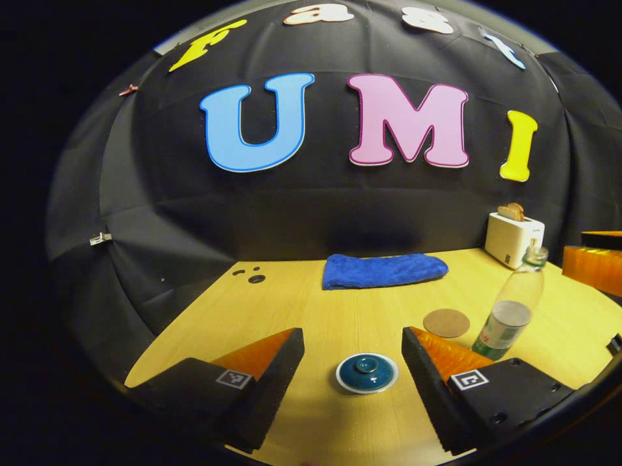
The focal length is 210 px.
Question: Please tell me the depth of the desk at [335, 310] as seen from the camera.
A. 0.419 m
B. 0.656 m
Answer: A

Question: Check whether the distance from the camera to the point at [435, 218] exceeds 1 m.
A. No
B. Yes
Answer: A

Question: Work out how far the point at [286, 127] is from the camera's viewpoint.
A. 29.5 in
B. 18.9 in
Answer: B

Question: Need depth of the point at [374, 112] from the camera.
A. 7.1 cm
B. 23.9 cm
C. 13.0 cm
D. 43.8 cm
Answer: D

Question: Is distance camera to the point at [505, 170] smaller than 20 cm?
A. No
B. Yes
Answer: A

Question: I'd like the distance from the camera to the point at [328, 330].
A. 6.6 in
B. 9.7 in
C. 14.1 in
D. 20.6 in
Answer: C

